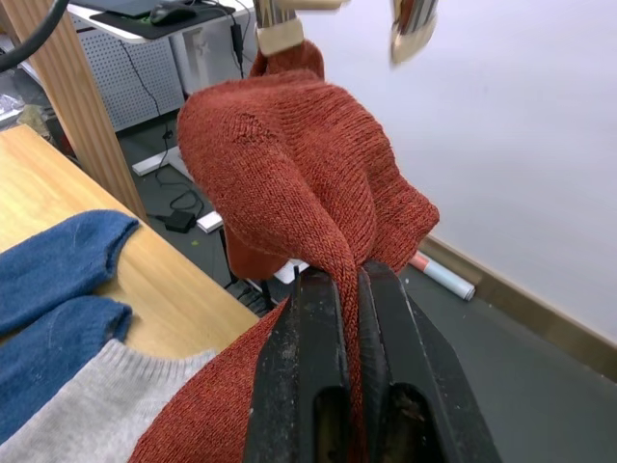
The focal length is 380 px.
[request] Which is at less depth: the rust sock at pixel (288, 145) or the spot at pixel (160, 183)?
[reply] the rust sock at pixel (288, 145)
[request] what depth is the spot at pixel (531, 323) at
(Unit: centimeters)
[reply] 92.8 centimeters
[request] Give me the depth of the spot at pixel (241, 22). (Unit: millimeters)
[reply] 911 millimeters
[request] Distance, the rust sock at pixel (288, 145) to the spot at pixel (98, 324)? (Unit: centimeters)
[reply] 20.9 centimeters
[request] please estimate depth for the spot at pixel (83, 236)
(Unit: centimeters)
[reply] 31.1 centimeters
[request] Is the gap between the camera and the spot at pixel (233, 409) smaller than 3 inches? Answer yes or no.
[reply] no
